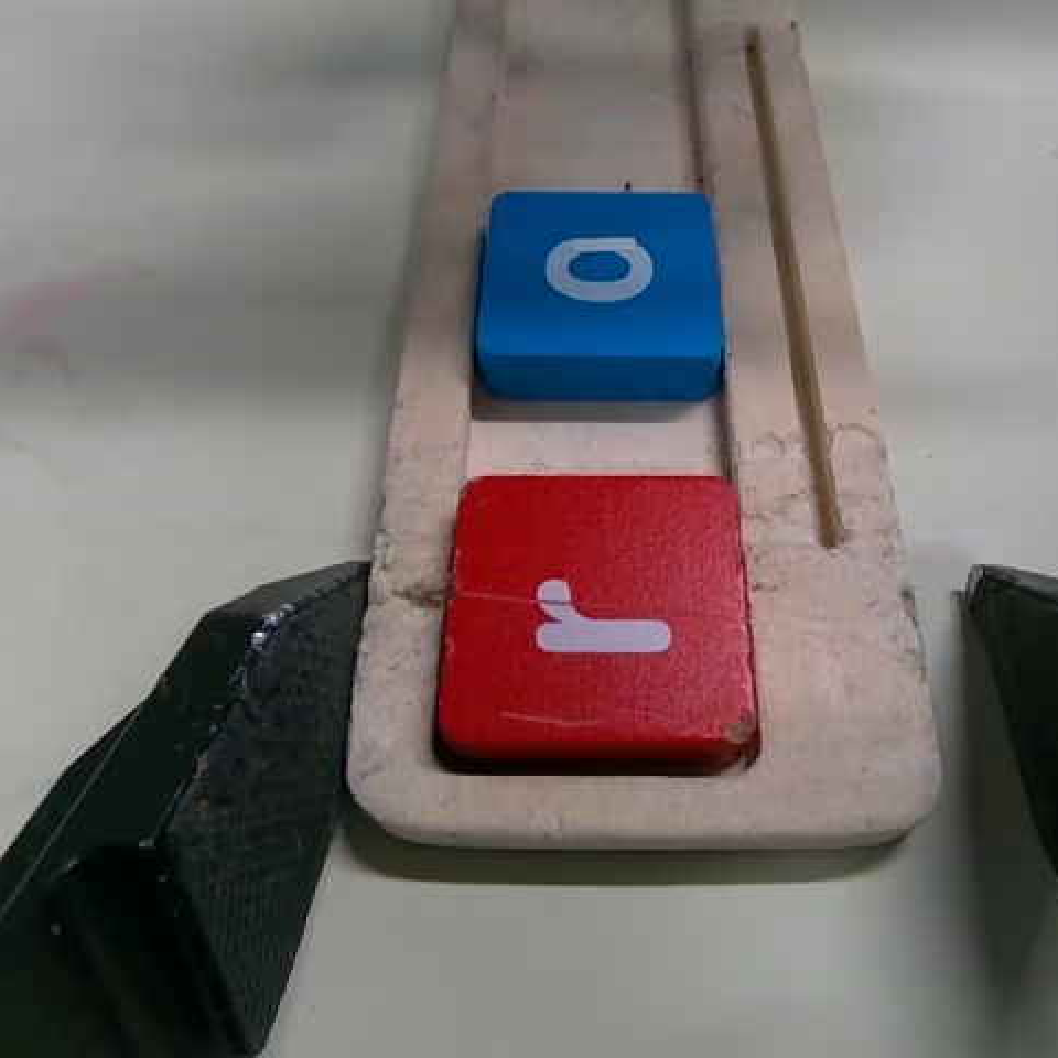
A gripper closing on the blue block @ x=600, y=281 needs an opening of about three centimetres.
